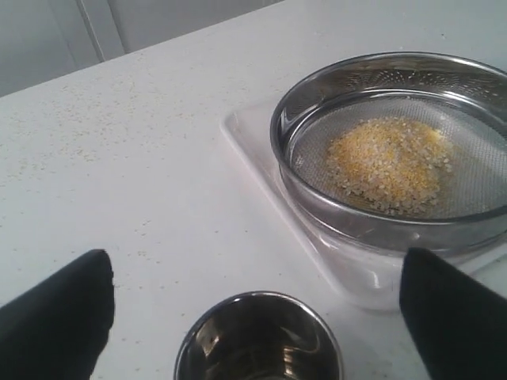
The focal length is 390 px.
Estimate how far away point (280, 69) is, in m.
0.497
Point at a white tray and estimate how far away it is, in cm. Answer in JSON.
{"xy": [261, 150], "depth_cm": 37.4}
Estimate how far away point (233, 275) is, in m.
0.283
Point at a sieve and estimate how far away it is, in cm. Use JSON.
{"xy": [379, 225], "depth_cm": 25.1}
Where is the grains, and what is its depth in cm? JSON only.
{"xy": [387, 162], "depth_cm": 32.0}
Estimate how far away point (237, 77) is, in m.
0.493
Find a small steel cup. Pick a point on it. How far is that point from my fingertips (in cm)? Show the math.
Where the fingertips would meet: at (257, 276), depth ≈ 12.0 cm
Small steel cup: at (258, 340), depth ≈ 19.8 cm
Forward = object depth - fingertip depth = 19.8 - 12.0 = 7.8 cm
Right of the fingertips ≈ 0.1 cm
Down from the fingertips ≈ 5.3 cm
Straight-line distance = √(forward² + right² + down²) = √(7.8² + 0.1² + 5.3²) = 9.4 cm
